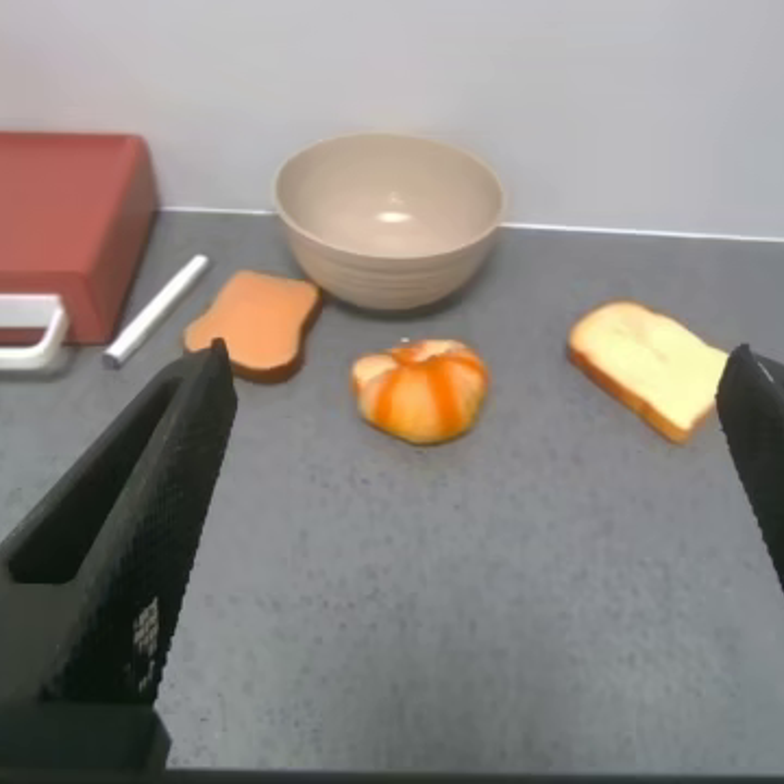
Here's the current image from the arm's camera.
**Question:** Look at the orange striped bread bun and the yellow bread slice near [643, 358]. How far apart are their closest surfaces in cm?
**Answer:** Around 9.2 centimeters.

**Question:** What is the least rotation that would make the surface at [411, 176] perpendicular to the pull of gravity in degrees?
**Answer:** Around 64 deg.

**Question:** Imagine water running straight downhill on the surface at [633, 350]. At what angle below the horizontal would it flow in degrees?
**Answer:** Around 1 deg.

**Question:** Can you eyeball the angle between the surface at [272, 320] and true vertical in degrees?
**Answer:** Around 89 deg.

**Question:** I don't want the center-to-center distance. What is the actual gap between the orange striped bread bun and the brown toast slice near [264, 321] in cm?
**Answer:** Around 4.3 centimeters.

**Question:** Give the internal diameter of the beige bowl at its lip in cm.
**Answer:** Around 18.7 centimeters.

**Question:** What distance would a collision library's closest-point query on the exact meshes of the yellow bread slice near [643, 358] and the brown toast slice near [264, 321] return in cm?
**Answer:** Around 21.4 centimeters.

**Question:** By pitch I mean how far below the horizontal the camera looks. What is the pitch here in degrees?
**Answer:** Around 47 deg.

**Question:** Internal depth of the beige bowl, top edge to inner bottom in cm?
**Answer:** Around 8.2 centimeters.

